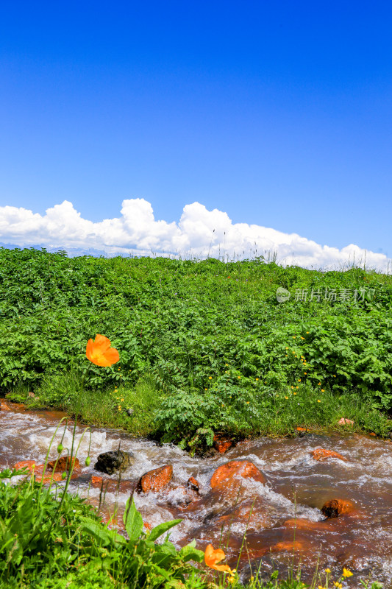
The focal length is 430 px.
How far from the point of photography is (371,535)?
12.3 feet

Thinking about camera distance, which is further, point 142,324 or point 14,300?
point 14,300

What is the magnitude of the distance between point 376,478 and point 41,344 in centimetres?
557

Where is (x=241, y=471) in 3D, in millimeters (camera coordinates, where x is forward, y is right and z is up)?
(4805, 515, -1998)

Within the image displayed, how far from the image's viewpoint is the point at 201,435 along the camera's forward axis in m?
5.77

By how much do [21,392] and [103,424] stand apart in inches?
72.4

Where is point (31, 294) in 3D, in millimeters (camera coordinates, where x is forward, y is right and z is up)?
(10320, -3997, -9)

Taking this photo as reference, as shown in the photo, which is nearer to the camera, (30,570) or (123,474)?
(30,570)

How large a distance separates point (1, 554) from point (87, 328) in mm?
6099

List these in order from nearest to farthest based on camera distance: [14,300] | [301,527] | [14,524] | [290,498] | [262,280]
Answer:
[14,524], [301,527], [290,498], [14,300], [262,280]

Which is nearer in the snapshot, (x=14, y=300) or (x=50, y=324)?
(x=50, y=324)

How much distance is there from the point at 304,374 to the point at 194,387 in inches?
74.0

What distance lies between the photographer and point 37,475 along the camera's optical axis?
177 inches

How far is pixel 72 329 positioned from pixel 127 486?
3968mm

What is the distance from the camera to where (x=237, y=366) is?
6898mm

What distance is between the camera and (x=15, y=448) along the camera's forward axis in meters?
5.78

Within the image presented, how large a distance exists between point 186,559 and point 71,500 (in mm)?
712

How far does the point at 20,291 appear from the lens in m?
10.2

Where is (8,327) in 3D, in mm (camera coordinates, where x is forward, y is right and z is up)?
(8039, -3544, -618)

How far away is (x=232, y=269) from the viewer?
1516 cm

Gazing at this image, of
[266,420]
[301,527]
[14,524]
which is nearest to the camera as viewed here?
[14,524]

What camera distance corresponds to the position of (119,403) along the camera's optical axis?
6.71 m

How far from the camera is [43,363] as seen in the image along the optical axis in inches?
292
